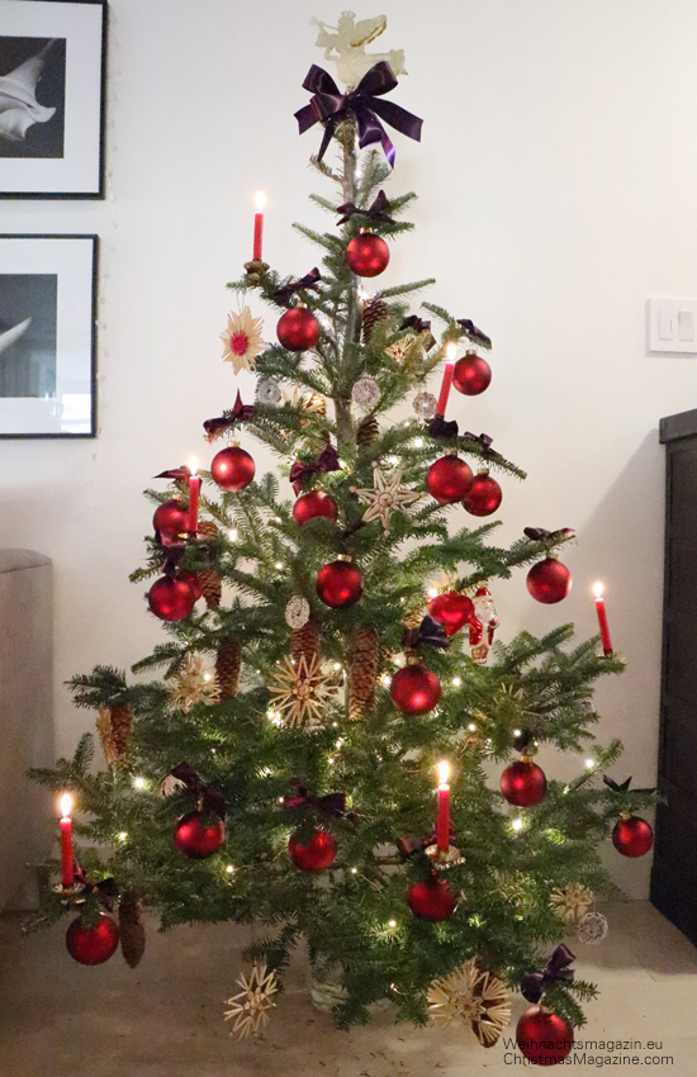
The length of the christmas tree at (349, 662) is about 168 centimeters.
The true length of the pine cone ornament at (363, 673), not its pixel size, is 15 centimeters.
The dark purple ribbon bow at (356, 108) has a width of 21 centimeters.
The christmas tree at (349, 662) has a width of 91 centimeters.
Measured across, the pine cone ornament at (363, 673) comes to 5 centimeters.
